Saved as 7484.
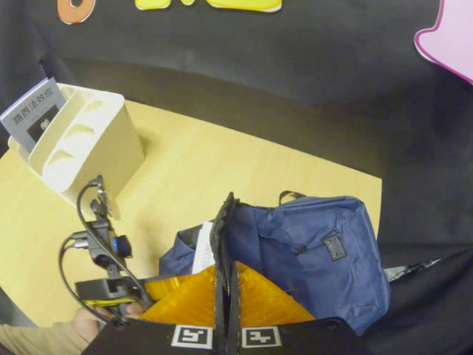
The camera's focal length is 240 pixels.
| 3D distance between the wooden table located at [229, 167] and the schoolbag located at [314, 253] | 28.4 cm |
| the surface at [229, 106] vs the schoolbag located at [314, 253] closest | the schoolbag located at [314, 253] |
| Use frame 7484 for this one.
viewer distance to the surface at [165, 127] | 61.8 cm |
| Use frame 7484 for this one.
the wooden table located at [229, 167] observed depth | 53.4 cm |
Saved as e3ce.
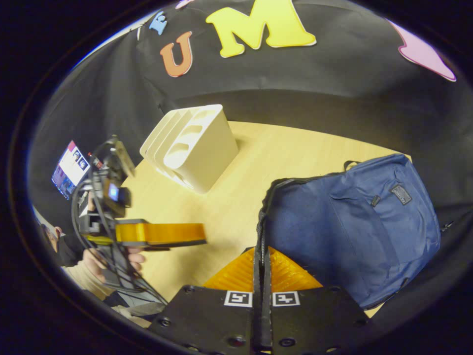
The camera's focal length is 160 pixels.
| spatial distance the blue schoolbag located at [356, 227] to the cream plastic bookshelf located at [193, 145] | 41.0 cm |
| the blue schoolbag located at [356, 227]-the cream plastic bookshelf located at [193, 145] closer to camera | the blue schoolbag |
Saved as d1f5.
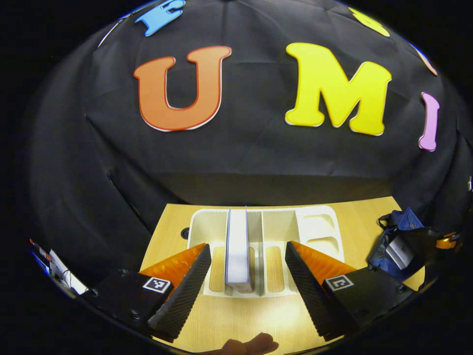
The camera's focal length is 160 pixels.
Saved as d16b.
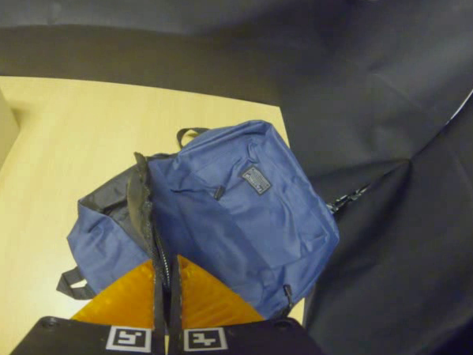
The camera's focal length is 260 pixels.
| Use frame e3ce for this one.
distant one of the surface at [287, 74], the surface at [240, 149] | the surface at [240, 149] |
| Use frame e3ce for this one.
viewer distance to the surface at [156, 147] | 56.4 cm |
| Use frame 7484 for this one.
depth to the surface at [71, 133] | 39.6 cm |
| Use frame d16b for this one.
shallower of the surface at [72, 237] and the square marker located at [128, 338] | the square marker located at [128, 338] |
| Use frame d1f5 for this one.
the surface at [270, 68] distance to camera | 29.4 cm |
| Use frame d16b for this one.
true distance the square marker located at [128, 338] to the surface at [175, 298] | 3.7 cm |
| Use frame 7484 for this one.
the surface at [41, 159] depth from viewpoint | 41.9 cm |
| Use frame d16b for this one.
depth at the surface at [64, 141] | 40.3 cm |
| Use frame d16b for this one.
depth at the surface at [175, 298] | 9.8 cm |
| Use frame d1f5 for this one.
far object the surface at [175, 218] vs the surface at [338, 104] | the surface at [175, 218] |
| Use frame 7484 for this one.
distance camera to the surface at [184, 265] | 38.0 cm |
